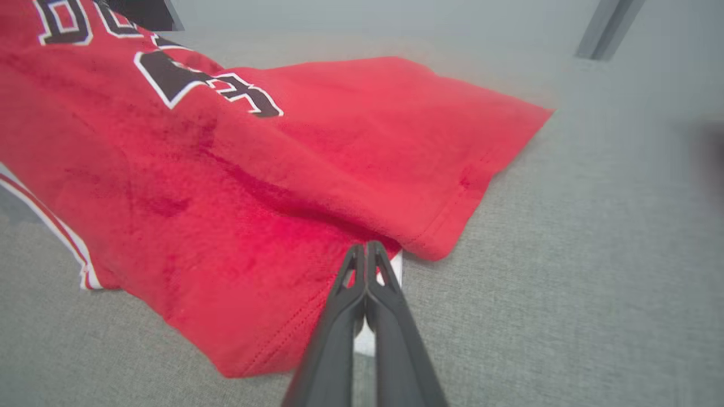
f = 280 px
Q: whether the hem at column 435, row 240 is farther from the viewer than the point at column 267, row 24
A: no
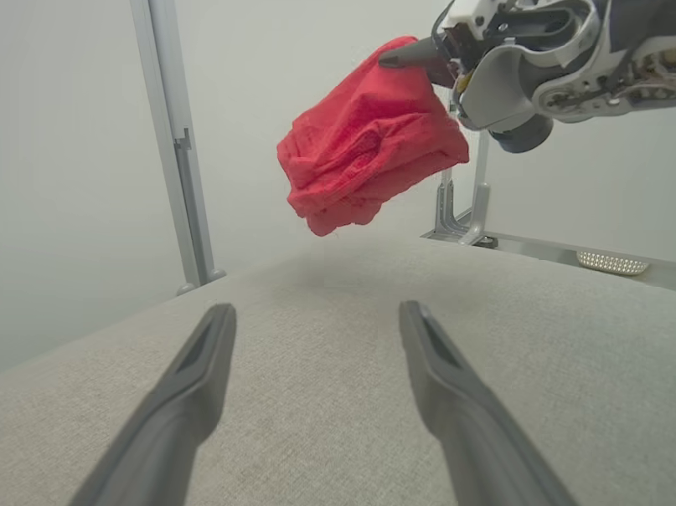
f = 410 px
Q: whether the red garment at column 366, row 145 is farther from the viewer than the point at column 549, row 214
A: no
